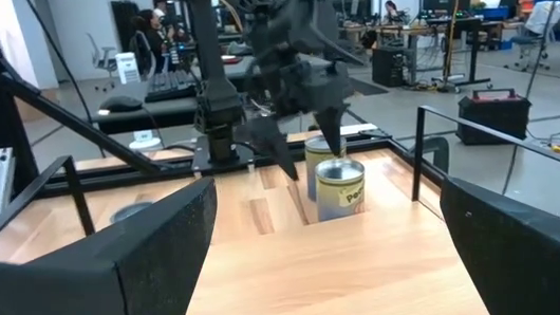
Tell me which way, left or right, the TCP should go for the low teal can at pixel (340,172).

Right.

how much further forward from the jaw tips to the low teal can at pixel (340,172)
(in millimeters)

334 mm.

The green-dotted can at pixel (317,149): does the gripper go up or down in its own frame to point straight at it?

Down.

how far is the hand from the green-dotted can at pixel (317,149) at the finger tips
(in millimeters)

427 mm.

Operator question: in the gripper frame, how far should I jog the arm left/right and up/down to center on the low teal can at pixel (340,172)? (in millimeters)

Right by 43 mm; down by 169 mm.

